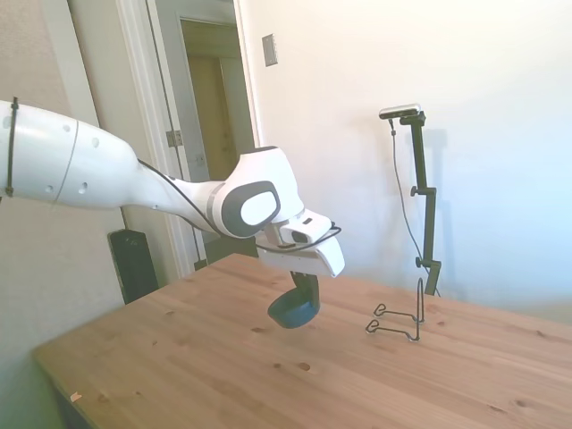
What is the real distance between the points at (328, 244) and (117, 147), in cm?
36.7
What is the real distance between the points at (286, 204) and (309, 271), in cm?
14.2
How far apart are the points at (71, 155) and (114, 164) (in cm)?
4.7
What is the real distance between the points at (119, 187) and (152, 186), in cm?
13.0
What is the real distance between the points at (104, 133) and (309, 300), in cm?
48.8
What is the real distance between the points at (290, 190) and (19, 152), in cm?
38.4
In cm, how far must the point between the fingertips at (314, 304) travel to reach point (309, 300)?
2.2
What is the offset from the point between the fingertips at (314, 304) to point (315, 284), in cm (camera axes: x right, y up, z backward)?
0.2, 4.7, 2.4
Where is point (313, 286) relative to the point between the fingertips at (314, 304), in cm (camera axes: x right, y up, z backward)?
-0.4, 4.4, 3.1
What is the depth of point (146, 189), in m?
0.561
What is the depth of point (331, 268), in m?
0.622
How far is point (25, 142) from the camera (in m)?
0.372
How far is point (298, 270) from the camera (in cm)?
68.8
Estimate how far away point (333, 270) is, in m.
0.623
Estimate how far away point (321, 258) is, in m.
0.629
